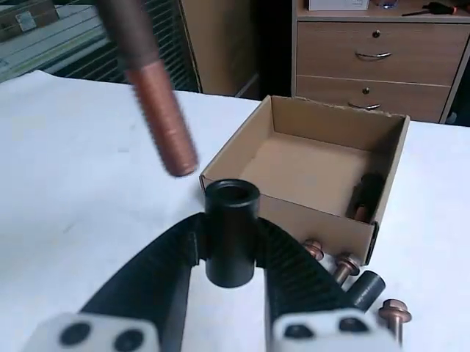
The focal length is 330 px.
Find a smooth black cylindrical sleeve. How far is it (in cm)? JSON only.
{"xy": [236, 270], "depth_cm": 13.2}
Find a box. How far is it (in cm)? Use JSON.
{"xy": [305, 150], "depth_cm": 38.4}
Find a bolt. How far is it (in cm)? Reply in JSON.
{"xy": [348, 264], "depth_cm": 26.2}
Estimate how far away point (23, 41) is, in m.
0.80
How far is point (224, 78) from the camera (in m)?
1.32
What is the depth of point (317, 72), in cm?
116.8
